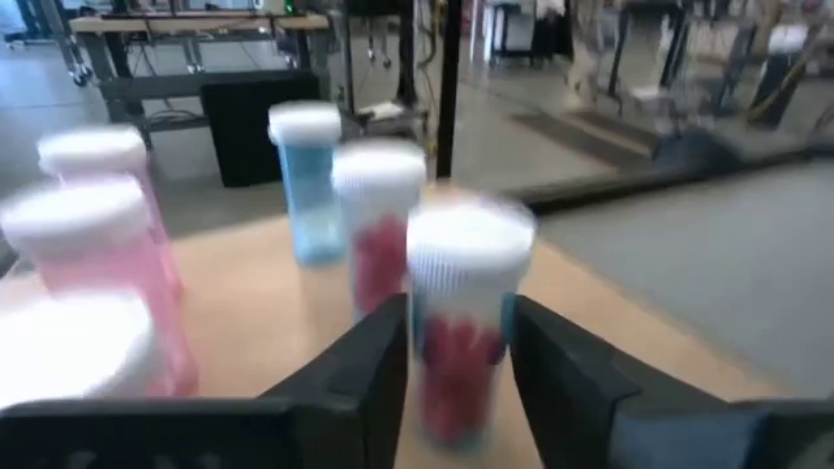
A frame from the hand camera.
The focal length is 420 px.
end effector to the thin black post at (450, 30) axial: 15.1 cm.
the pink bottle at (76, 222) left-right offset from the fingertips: Left by 8.3 cm.
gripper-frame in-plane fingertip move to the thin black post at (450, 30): Right by 0.5 cm; up by 8.3 cm.
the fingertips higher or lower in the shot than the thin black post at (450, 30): Lower.
